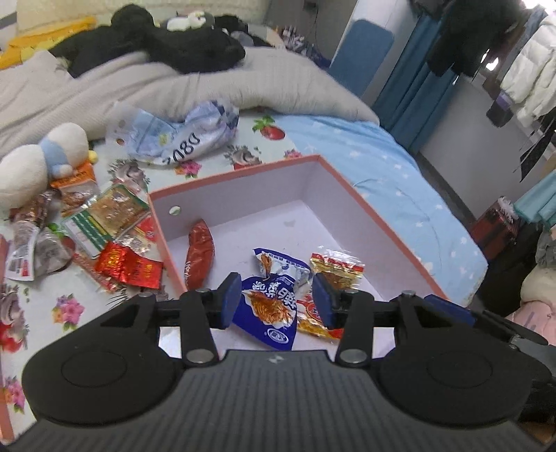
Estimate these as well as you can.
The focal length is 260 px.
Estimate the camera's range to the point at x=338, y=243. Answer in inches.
19
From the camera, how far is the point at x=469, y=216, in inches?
71
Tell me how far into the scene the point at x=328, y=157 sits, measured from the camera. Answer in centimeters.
66
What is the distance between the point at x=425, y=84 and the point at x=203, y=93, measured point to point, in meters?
1.98
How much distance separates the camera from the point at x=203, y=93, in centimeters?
59
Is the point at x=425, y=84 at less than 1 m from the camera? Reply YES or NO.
NO.
